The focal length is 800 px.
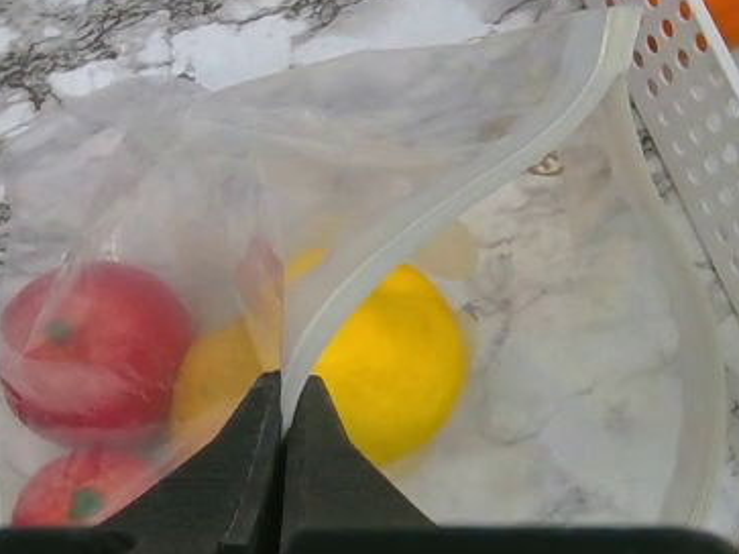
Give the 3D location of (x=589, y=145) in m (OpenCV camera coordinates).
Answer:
(0.105, -0.063, 0.391)

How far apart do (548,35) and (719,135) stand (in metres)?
0.10

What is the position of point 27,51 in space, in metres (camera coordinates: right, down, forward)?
(-0.161, -0.106, 0.367)

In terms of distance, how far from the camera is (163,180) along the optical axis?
35.7 centimetres

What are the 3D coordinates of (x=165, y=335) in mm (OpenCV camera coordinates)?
(-75, 21, 290)

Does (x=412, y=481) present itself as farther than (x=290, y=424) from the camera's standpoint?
Yes

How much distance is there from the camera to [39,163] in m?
0.36

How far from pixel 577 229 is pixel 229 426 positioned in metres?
0.30

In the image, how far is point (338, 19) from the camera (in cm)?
38.8

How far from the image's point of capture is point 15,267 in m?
0.35

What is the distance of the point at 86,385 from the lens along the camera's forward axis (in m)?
0.28

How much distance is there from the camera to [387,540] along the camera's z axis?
1.30 inches

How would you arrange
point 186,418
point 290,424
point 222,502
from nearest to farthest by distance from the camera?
point 222,502 → point 290,424 → point 186,418

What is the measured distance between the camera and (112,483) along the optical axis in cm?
27.1

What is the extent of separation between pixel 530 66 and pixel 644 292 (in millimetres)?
121

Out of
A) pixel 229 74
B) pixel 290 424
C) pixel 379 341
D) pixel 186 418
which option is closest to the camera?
pixel 290 424

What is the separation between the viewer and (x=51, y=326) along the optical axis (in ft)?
0.93

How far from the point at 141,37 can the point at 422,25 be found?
0.443 ft

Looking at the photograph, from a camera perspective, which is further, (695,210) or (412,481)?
(695,210)

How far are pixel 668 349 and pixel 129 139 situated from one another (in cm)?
26.8

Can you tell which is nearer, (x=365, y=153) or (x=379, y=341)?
(x=379, y=341)

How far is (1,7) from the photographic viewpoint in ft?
1.21

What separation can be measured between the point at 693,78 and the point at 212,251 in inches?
8.44
